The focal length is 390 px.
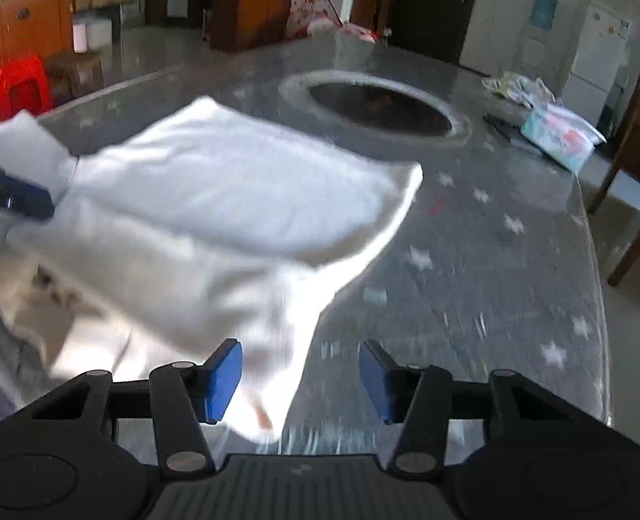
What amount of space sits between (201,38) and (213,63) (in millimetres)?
3604

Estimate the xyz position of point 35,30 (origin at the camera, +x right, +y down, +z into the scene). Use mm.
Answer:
(-1475, -1205, 1363)

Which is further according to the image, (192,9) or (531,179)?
(192,9)

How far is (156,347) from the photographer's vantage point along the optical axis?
0.627 ft

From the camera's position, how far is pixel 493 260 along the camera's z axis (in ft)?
1.043

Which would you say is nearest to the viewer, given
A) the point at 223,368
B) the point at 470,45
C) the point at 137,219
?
the point at 223,368

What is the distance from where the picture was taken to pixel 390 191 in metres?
0.353

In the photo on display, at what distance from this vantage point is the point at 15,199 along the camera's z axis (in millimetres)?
193

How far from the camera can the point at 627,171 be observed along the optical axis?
283.3cm

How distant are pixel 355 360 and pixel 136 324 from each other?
12.7 cm

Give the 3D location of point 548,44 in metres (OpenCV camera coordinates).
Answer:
(2.420, -2.212, 3.089)

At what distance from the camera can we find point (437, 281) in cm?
28.6

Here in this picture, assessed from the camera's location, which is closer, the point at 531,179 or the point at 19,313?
the point at 19,313

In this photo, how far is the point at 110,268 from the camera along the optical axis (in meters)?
0.227

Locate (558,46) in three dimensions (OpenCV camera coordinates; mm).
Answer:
(2518, -2189, 3038)

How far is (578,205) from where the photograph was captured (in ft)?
1.472

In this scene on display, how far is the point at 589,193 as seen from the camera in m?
2.170

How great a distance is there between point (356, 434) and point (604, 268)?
1965mm

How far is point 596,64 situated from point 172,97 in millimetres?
3963

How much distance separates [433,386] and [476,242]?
279 mm

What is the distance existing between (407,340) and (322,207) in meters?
0.136

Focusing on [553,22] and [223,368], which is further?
[553,22]

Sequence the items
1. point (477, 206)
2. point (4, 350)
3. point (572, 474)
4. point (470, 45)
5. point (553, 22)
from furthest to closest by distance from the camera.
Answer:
point (470, 45)
point (553, 22)
point (477, 206)
point (4, 350)
point (572, 474)
